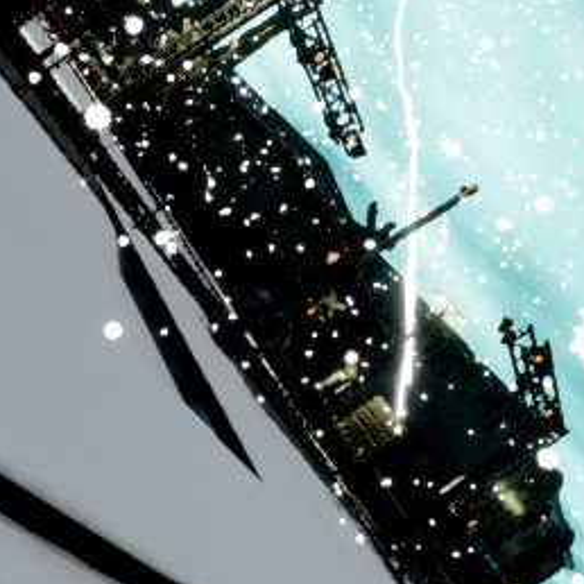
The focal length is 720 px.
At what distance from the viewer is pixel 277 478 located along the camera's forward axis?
466 inches

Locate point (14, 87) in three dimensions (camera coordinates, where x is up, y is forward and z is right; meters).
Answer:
(3.57, 11.78, -4.84)

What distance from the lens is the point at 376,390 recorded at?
54.4m

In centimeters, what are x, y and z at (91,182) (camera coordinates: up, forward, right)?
(221, 1386, -403)

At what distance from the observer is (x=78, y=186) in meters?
12.6

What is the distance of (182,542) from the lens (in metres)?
4.60

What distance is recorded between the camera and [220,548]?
5597mm

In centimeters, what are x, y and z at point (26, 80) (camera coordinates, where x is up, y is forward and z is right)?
(408, 1305, -514)

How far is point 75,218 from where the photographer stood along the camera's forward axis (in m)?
11.3

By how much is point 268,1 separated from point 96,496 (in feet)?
72.8

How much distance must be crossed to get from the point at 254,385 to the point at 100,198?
9.90 metres

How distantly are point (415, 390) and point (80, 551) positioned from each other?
229ft

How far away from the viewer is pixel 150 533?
413 cm

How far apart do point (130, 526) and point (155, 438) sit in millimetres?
1872

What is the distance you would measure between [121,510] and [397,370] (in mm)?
64977

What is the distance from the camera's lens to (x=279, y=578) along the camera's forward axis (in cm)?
706

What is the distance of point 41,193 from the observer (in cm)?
1033
